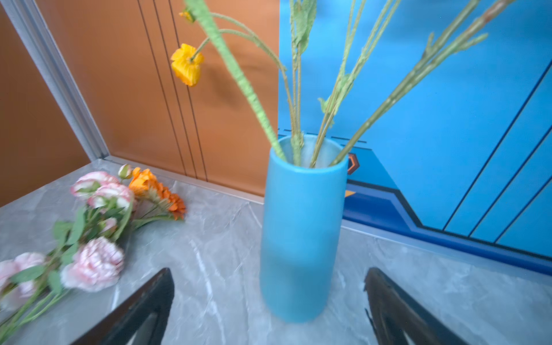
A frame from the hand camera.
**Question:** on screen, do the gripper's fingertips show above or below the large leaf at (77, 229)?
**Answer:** below

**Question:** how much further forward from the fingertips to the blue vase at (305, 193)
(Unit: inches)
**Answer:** 2.7

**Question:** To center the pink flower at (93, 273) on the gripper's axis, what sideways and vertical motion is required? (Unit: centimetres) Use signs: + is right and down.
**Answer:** [-24.4, 16.0]

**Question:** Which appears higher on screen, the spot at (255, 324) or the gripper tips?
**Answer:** the gripper tips

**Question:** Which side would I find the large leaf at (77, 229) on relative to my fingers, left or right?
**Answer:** left

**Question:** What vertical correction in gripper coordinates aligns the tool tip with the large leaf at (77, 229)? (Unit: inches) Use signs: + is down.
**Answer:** 4.9

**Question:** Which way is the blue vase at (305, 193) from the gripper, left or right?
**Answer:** right

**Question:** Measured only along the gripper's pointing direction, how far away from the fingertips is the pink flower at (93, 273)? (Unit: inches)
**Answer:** 4.7

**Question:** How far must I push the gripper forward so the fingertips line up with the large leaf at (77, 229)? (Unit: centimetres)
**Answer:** 16.3

